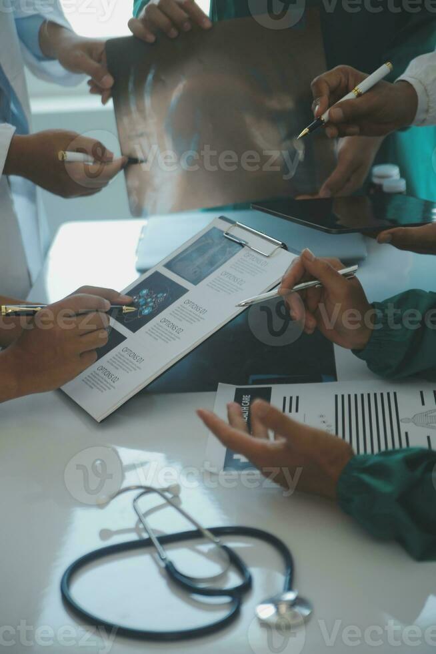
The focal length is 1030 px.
I'm curious how wide the x-ray film is. Report lengths in metres. Roughly is fine. Digits only.
0.3
How far away from the viewer does the clipboard at (179,309) sit, in metres? Roughly is fine. Digits only.
1.4
Find the bigger object: the clipboard at (179,309) or the metal clipboard clip.
clipboard
how far away is the stethoscope tubing at (181,580) from the white pen at (296,288)
Report lengths in metres. Roughly is fine. Digits only.
0.4
